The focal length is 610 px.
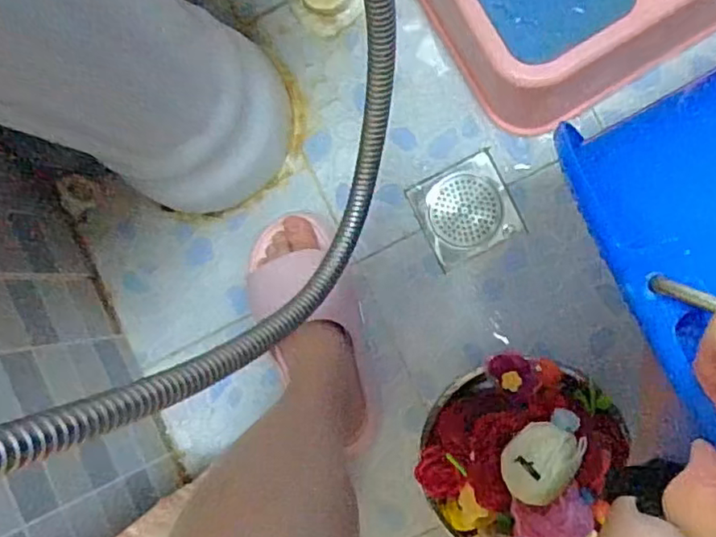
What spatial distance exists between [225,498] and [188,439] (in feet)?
1.184

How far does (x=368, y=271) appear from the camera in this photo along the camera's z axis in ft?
2.152

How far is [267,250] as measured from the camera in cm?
68.8

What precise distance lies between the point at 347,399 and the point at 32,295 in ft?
1.063

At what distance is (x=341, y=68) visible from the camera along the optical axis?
26.87 inches

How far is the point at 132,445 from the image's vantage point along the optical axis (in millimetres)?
657

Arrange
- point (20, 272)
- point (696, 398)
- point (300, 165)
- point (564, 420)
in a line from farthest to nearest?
point (300, 165) → point (20, 272) → point (564, 420) → point (696, 398)

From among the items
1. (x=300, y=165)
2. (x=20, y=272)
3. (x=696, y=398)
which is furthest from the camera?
(x=300, y=165)

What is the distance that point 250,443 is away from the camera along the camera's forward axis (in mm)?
452

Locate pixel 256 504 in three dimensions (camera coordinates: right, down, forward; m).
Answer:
(-0.059, 0.141, 0.369)

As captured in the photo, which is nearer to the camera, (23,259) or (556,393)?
(556,393)

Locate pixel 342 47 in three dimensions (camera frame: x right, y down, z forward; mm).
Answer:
(-15, -246, 688)

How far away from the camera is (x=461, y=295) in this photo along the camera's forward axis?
66.0cm

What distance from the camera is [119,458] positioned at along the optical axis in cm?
63.0

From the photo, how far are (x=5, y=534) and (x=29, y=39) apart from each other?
0.365 m

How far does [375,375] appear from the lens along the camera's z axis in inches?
25.88

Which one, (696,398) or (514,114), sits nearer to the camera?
(696,398)

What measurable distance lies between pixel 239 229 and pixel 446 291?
246 mm

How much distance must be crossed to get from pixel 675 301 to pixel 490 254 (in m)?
0.442

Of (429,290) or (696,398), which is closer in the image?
(696,398)

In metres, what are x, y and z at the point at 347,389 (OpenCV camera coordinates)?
(-0.009, 0.128, 0.645)

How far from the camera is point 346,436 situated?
64.1 cm

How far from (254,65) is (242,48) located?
26 millimetres
